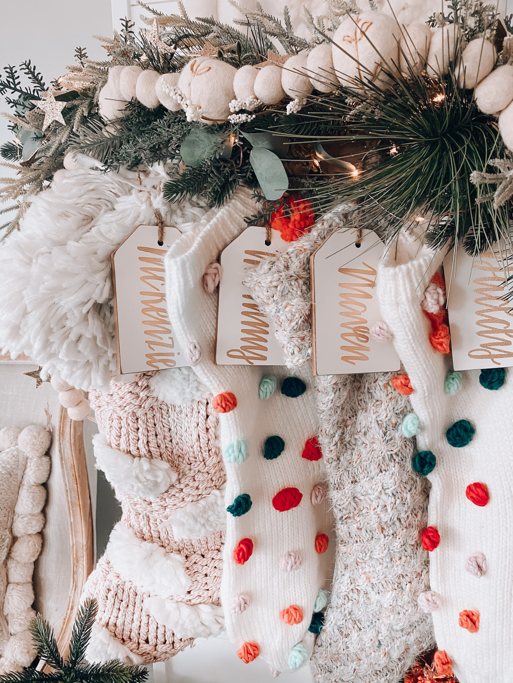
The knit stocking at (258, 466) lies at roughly 0.614 meters from the camera.
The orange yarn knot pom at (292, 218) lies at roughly 0.529 meters from the camera.
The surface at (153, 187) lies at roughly 0.547 meters from the camera.
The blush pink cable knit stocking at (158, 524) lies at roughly 0.673 meters from the camera.
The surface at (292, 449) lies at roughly 0.631 meters from the camera.
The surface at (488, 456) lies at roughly 0.557 meters from the camera.
